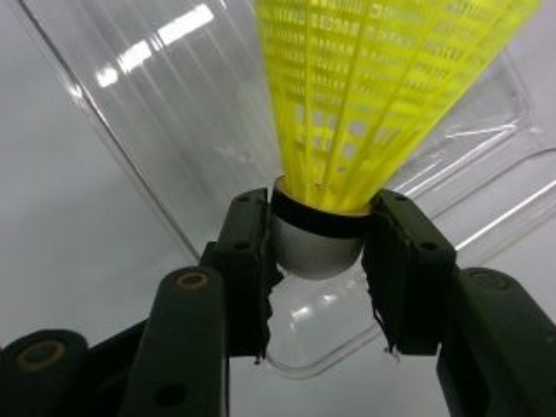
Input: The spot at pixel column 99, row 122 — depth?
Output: 0.159 meters
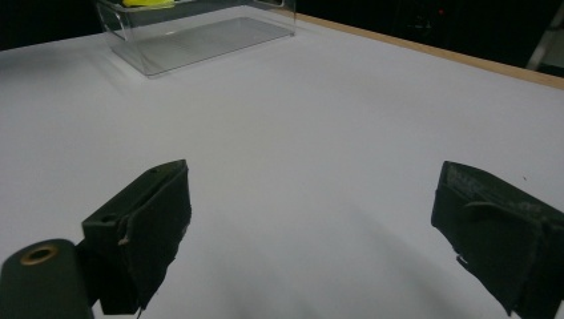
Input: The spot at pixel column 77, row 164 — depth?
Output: 0.235 meters
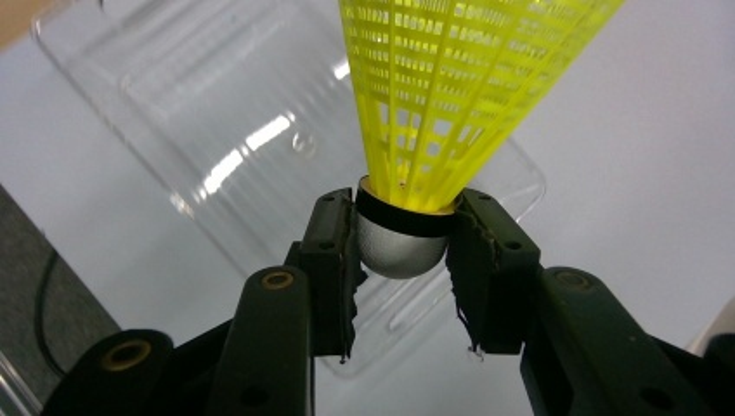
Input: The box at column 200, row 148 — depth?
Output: 0.273 meters
